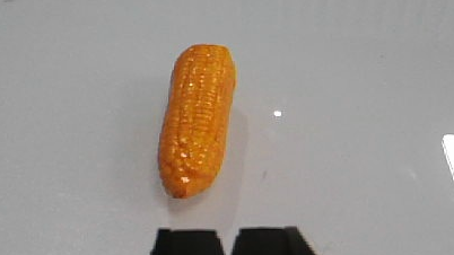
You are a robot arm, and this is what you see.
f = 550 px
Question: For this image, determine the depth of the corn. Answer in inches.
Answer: It's 13.0 inches away.

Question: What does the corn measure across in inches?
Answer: That'd be about 1.6 inches.

